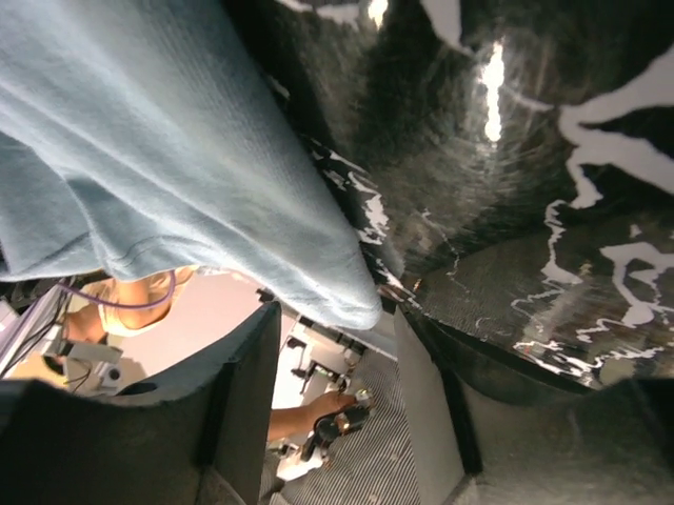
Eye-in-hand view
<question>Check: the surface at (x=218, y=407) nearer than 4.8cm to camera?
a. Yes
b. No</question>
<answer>b. No</answer>
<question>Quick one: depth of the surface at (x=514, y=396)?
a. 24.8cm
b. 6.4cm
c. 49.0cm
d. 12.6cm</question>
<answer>b. 6.4cm</answer>
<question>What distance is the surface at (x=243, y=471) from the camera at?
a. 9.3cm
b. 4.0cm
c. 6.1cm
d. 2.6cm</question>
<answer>a. 9.3cm</answer>
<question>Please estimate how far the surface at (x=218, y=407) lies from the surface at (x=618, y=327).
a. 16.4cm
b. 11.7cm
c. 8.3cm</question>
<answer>c. 8.3cm</answer>
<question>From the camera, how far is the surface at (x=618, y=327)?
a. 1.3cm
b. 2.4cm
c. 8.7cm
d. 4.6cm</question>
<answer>c. 8.7cm</answer>
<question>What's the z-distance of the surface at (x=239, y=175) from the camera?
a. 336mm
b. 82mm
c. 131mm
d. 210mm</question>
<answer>b. 82mm</answer>
